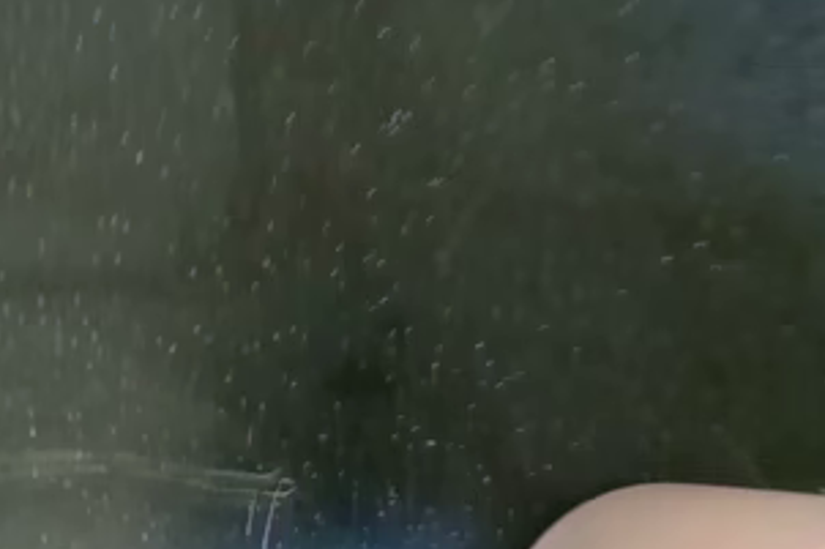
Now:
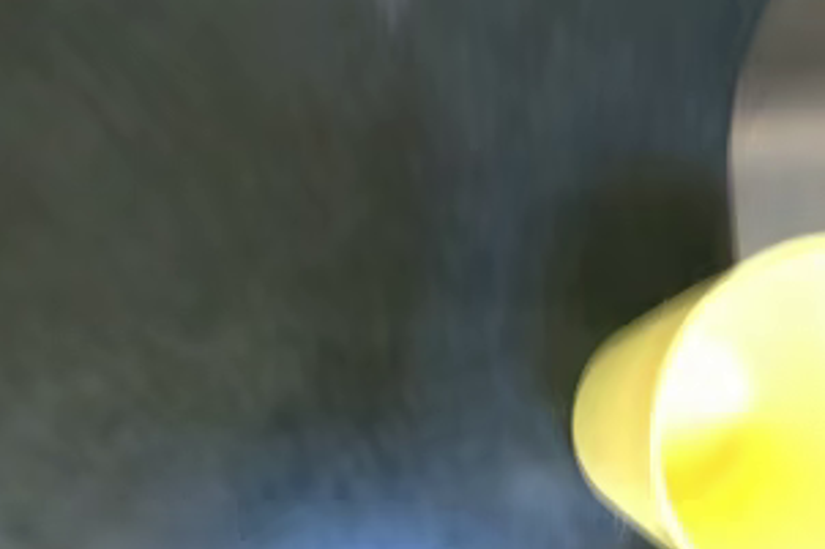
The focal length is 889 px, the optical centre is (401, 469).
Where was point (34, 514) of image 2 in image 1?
out of view
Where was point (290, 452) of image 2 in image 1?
out of view
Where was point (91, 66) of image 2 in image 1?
out of view
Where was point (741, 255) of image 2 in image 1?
out of view
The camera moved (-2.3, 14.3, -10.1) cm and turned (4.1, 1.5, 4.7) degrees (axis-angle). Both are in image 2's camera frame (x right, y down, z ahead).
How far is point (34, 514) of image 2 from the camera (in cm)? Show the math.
Same point in image 1: out of view, so can't triangulate
Depth by eye ≈ 24.3 cm
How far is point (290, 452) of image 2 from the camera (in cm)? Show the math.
Same point in image 1: out of view, so can't triangulate
Depth by eye ≈ 25.4 cm
